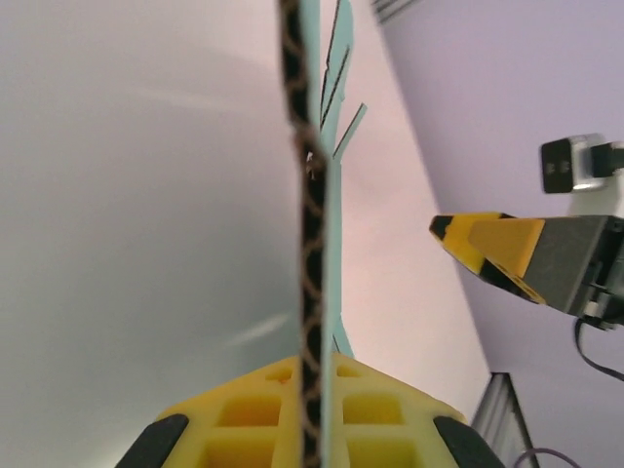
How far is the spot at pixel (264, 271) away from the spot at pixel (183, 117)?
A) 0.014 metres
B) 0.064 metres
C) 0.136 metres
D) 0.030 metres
C) 0.136 metres
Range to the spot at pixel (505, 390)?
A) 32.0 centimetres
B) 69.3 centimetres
B) 69.3 centimetres
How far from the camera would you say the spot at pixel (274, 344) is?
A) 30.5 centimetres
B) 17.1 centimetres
A) 30.5 centimetres
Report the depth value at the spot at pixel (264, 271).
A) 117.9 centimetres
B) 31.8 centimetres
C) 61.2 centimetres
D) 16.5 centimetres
B) 31.8 centimetres
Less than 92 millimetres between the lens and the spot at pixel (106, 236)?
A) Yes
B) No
B) No
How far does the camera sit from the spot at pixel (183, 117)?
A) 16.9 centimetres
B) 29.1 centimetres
B) 29.1 centimetres
